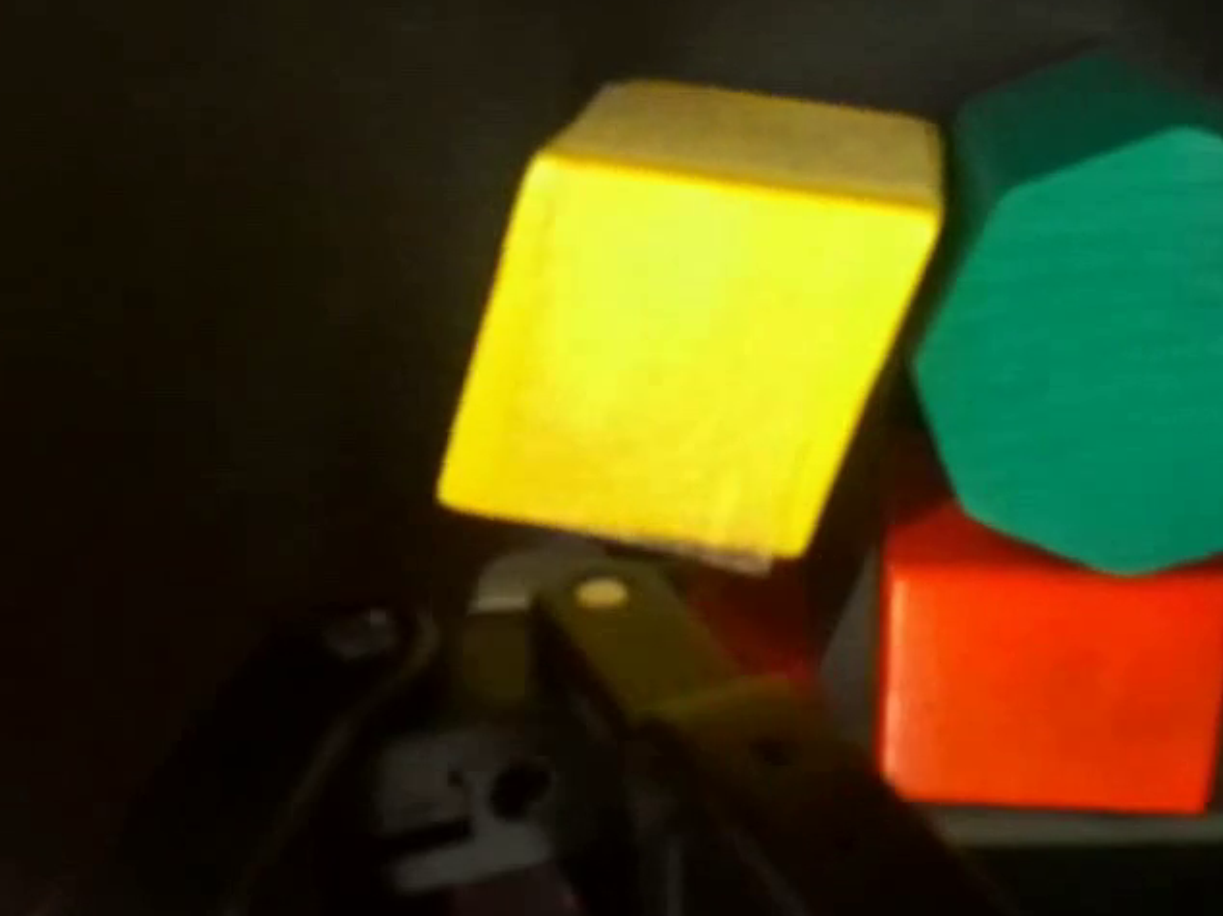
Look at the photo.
Query: Suppose an object were set at the exact midpoint of the green block at (1160,353) and the yellow block at (722,232). Would it show up left of the green block at (1160,353) in the image?
a. no
b. yes
Result: b
Query: On a slide of this picture viewed from its reverse side, which way from the green block at (1160,353) is the yellow block at (722,232), left or right?
a. right
b. left
Result: a
Query: Suppose a robot must pull the boxy red block at (1058,662), not push it, so it lines up with the image centre. Which side of the boxy red block at (1058,662) should the gripper hold, right or left?
a. right
b. left
Result: b
Query: Should the camera pan left to bring the boxy red block at (1058,662) to the centre of the shot?
a. no
b. yes
Result: a
